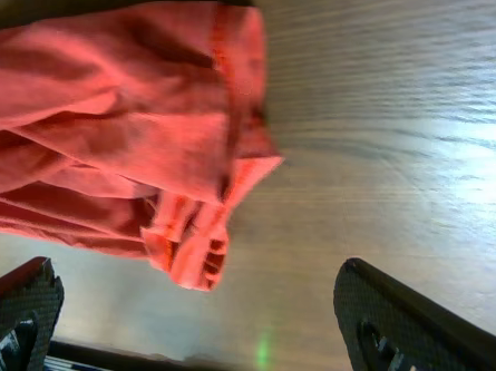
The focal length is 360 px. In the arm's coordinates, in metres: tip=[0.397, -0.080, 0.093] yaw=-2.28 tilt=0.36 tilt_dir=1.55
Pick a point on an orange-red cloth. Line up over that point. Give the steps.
Orange-red cloth: at (64, 130)
Spot straight below the gripper: (254, 126)
Gap right in the picture: about -0.092 m
Gap up in the picture: about -0.008 m
Picture right, in the arm's axes = (cos(yaw), sin(yaw)) = (cos(-2.28), sin(-2.28)) = (-0.651, -0.759)
Picture up, in the arm's axes = (-sin(yaw), cos(yaw)) = (0.759, -0.651)
Move = gap right * picture right + gap up * picture up = -0.092 * (-0.651, -0.759) + (-0.008) * (0.759, -0.651) = (0.054, 0.075) m
New position = tip + move = (0.397, -0.080) + (0.054, 0.075) = (0.451, -0.005) m
Length of the move = sqrt(0.054^2 + 0.075^2) = 0.092 m
Lined up to begin with (within 0.02 m)? 0.092 >= 0.02, so no
